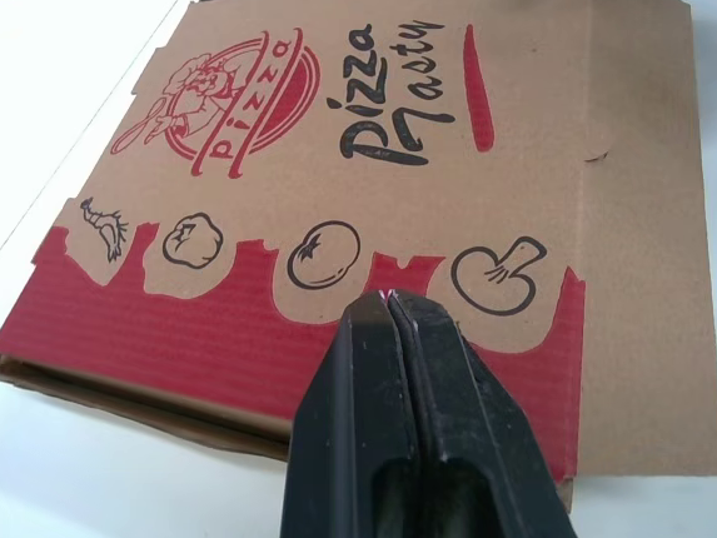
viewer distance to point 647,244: 12.7 centimeters
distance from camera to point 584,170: 13.5 centimeters
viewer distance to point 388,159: 15.7 centimeters
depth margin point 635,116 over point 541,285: 2.4 centimeters
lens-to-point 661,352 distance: 11.4 centimeters
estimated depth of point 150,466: 17.3 centimeters
